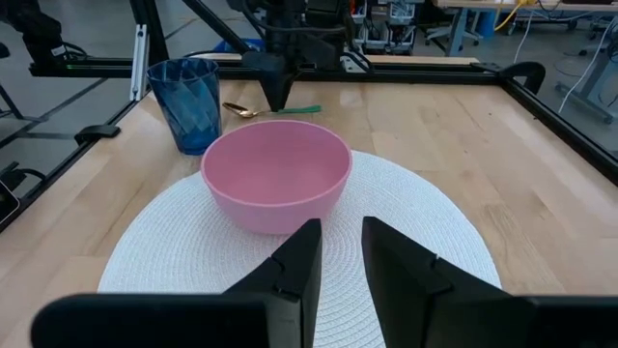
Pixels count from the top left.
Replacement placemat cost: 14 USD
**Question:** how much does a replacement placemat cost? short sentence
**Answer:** A replacement placemat costs 14 USD.

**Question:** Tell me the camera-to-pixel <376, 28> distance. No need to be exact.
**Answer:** 2.2 m

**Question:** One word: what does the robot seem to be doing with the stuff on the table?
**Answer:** Grasping

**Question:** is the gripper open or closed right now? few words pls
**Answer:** Partly open

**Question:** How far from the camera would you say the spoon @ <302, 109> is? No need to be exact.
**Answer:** 0.6 m

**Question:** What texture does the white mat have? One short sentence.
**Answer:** It has a woven texture with concentric rings.

